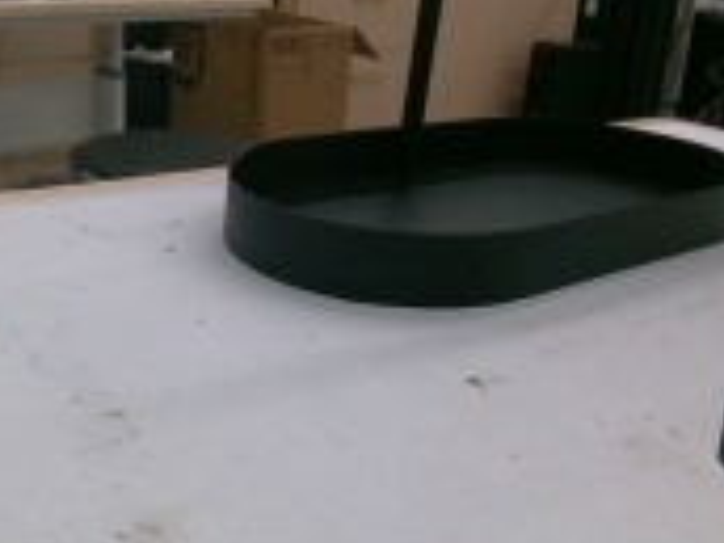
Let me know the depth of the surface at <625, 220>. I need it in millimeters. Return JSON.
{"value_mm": 421}
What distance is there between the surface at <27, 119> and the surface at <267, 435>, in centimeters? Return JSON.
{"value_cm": 202.5}
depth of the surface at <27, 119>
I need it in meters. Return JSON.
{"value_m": 2.099}
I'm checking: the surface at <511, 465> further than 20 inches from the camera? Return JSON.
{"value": false}
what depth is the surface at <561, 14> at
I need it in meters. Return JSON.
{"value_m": 3.155}
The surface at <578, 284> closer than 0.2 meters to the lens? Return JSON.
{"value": false}
